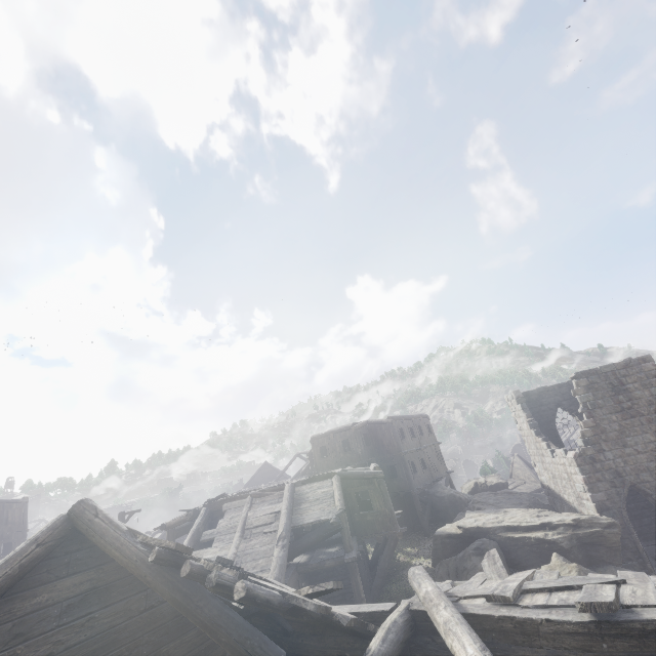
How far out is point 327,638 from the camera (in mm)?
7090

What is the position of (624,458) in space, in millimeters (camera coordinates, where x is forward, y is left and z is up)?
(16562, -14984, -6599)

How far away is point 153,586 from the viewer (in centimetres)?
567

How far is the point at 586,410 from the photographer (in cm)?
1756

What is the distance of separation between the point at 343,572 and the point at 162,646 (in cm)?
1103

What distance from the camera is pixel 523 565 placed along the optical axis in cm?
1530

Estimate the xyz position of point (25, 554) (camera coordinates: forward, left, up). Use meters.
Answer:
(5.48, 5.06, -3.78)

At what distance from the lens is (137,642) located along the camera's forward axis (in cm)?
635

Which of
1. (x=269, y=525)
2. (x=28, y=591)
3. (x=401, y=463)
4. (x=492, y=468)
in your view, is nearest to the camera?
(x=28, y=591)

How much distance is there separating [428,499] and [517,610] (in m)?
23.6

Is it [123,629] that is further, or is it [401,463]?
[401,463]

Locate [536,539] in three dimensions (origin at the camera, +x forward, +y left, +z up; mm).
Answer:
(14805, -9415, -9554)

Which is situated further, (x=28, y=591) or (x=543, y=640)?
(x=28, y=591)

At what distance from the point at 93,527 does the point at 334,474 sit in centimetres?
1275

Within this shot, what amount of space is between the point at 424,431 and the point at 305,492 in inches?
752

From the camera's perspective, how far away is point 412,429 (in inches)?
1180

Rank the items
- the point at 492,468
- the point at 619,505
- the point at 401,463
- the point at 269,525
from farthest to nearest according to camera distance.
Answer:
the point at 492,468 → the point at 401,463 → the point at 619,505 → the point at 269,525

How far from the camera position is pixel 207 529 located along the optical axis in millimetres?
16500

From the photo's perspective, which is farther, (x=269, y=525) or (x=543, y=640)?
(x=269, y=525)

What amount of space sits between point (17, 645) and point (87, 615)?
0.95 metres

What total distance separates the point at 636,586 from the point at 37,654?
10.2 metres

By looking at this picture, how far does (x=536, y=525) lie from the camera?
615 inches

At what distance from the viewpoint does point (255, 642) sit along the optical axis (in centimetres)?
536
